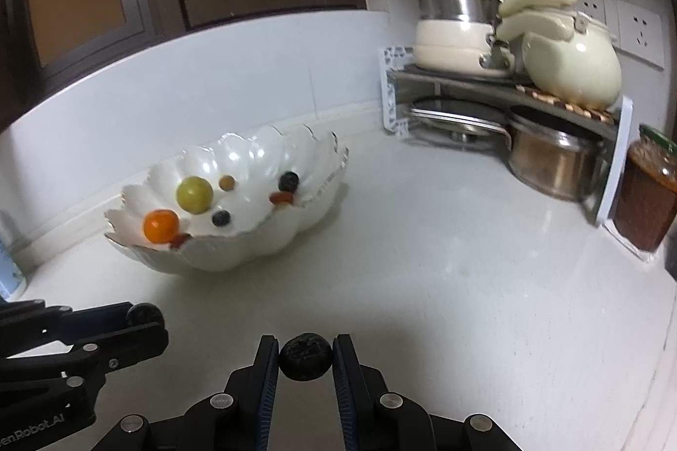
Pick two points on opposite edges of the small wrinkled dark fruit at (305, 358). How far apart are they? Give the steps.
Actual size: about 2.0 cm
Edge pixels: (301, 333), (309, 380)
Apparent size = sqrt((309 - 301)^2 + (380 - 333)^2) = 48 px
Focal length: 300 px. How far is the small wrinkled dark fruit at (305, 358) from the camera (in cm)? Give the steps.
Depth = focal length * actual size / apparent size = 300 * 2.0 / 48 = 12.5 cm
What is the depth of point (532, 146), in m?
0.288
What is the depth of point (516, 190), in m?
0.322
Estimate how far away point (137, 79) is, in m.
0.337
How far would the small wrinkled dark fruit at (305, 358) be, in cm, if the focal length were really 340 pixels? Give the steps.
Depth = focal length * actual size / apparent size = 340 * 2.0 / 48 = 14.2 cm
